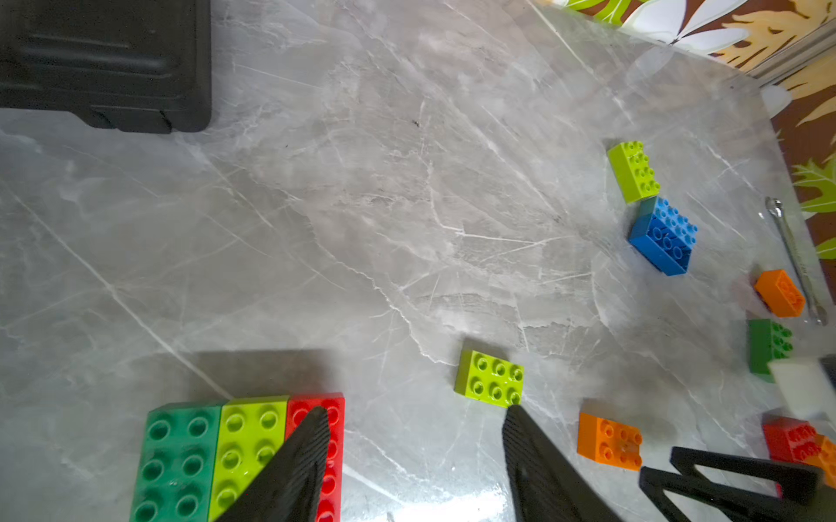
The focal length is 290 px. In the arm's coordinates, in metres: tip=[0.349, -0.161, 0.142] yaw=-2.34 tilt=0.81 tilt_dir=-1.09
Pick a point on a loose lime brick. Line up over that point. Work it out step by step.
Loose lime brick: pixel (491, 379)
Where the gripper would land: (360, 383)
Error right in the image ≈ 0.097 m
Error up in the image ≈ 0.001 m
Image right, in the arm's axes = (cos(yaw), sin(yaw)) = (cos(-2.34), sin(-2.34)) = (-0.696, -0.718)
Image up, in the arm's axes = (-sin(yaw), cos(yaw)) = (0.718, -0.696)
Move = error right · image right + error up · image up = 0.097 · (-0.696, -0.718) + 0.001 · (0.718, -0.696) = (-0.067, -0.070) m
New position = tip + move = (0.349, -0.161) + (-0.067, -0.070) = (0.282, -0.231) m
Length of the move = √((-0.067)² + (-0.070)²) = 0.097 m
Already lined up (within 0.02 m)? 0.097 ≥ 0.02, so no
